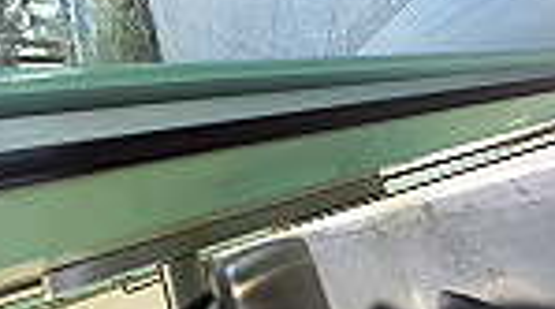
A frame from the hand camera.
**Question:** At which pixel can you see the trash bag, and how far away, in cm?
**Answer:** I'd need a view that shows the trash bag, and this one doesn't.

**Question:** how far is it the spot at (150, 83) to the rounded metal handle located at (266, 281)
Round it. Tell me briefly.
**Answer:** The distance is about 10 cm.

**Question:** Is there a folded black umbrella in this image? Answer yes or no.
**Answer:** no

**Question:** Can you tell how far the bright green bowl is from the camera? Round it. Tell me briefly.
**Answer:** I can't spot any bright green bowl.

